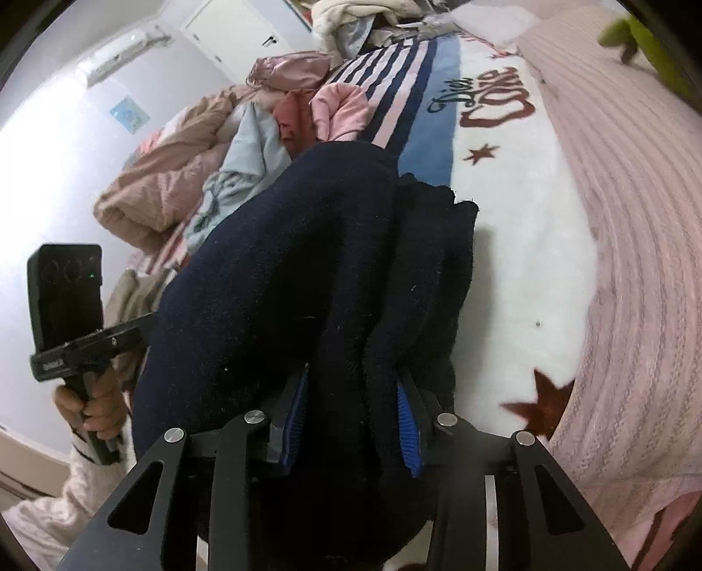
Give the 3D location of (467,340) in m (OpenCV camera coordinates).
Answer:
(0.077, 0.026, 0.157)

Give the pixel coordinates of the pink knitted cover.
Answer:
[636, 263]

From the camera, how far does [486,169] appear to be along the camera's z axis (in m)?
0.21

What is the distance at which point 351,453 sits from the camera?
0.329ft

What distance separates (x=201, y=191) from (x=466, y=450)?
869mm

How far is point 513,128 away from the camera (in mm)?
210

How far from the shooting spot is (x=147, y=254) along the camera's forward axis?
713 mm

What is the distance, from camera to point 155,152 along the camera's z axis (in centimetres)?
60.3

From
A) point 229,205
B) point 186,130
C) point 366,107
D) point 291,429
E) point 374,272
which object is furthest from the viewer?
point 186,130

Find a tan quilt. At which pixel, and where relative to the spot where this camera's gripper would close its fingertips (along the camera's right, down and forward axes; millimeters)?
[167, 175], offset (-539, -411, 500)

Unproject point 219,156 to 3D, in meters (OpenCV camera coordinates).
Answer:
(-0.435, -0.494, 0.773)

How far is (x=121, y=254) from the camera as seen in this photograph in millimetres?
1675

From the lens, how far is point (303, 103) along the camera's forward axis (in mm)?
373

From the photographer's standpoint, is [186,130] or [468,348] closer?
[468,348]

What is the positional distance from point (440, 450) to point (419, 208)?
0.411ft

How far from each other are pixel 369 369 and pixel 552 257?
147 mm

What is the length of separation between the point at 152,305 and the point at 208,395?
47.1 cm

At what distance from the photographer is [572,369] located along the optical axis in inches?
4.24

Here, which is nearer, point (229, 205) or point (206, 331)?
point (206, 331)
